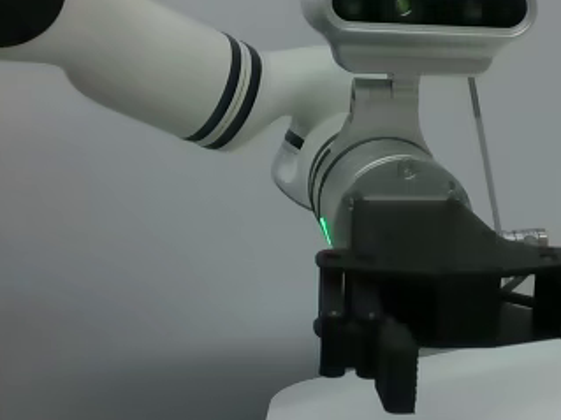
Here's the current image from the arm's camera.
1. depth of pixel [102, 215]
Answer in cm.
82.7 centimetres
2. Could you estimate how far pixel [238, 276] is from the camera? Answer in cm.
83.0 centimetres
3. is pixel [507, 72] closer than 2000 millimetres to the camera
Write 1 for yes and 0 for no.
1
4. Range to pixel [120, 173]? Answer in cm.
81.7 centimetres
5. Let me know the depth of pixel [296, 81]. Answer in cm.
55.1 centimetres
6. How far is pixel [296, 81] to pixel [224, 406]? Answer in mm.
383 millimetres
